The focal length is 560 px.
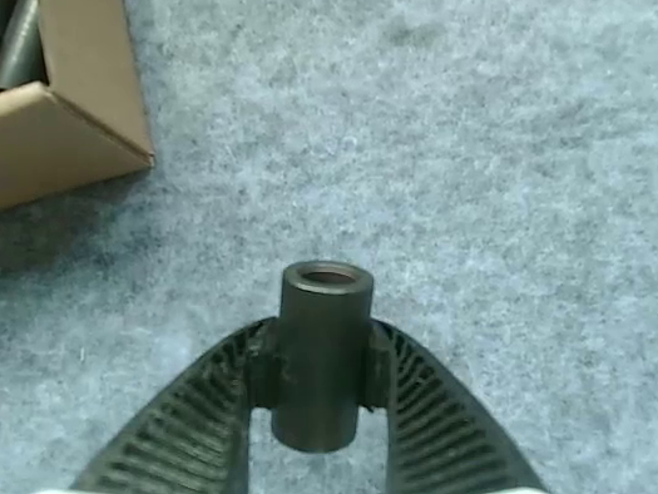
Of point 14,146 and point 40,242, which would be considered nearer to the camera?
point 14,146

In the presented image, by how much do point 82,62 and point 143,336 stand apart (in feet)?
0.248

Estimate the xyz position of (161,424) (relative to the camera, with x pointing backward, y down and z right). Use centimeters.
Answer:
(-9.2, 2.8, -2.6)

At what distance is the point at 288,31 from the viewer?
0.569 feet

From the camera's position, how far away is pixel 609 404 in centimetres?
14.5

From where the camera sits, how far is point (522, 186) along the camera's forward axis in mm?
156

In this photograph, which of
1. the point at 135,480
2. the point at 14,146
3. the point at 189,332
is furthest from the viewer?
the point at 189,332

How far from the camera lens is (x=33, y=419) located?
16.6 centimetres

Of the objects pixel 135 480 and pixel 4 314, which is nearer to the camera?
pixel 135 480

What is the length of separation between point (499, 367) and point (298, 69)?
0.342ft

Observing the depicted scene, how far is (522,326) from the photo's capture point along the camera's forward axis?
0.150m

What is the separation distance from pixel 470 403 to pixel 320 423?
0.107ft

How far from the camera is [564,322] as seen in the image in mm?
149

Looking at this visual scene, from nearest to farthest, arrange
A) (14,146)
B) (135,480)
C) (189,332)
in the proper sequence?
1. (135,480)
2. (14,146)
3. (189,332)

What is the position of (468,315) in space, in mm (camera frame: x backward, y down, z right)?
(-153, 19, 38)

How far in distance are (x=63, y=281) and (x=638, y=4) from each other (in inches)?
7.38

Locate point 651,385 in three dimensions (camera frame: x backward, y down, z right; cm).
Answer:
(-14.4, 3.6, 8.3)

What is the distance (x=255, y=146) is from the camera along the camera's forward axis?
0.169 meters

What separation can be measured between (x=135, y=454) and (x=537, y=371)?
10.4cm

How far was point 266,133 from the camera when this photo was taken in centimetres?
17.0

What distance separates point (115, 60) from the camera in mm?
164

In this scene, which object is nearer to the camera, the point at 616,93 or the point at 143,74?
the point at 616,93

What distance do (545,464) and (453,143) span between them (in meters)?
0.089
